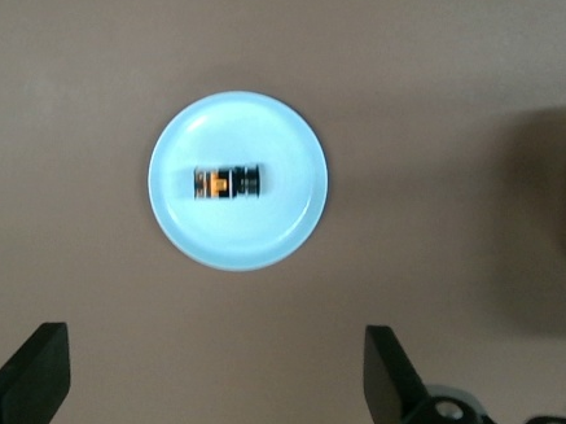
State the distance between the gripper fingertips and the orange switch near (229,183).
0.355 m.
